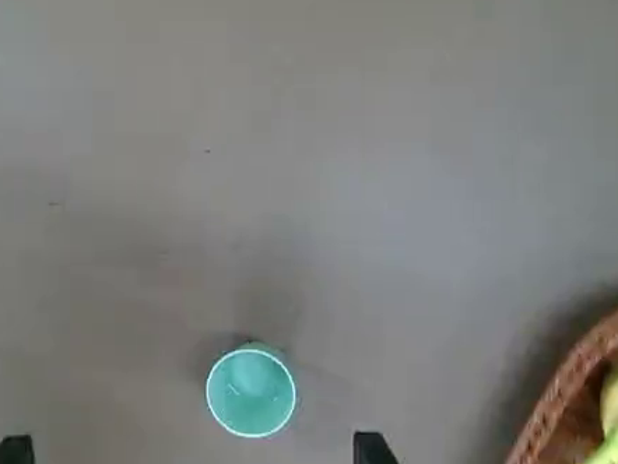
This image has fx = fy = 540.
Question: quick check: the cup left or right of the tool tip
Reply in plain English.
Answer: Relative to my fingers, the cup is on my right.

